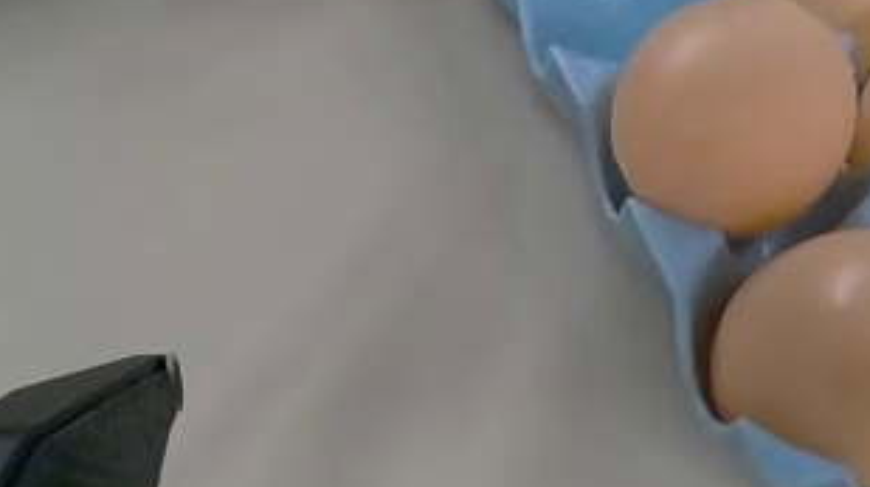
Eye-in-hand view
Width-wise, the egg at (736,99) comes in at 4.1 centimeters.
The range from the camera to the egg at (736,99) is 18.7 centimeters.
